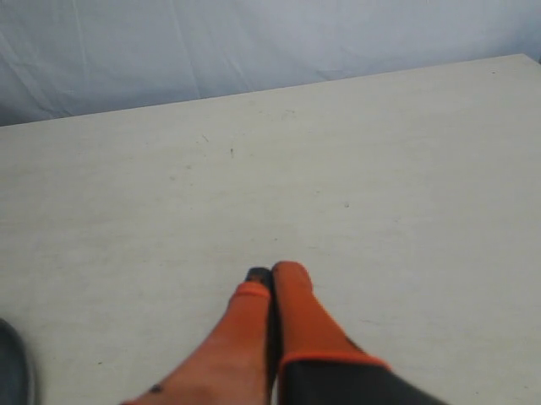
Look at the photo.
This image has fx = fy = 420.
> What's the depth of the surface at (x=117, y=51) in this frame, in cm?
63.8 cm
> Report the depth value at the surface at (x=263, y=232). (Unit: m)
0.393 m
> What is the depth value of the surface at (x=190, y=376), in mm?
67 mm
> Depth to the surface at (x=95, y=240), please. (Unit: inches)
16.6 in
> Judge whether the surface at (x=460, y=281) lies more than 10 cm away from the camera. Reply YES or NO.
YES
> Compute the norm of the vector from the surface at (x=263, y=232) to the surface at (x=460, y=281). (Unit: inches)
6.7 in
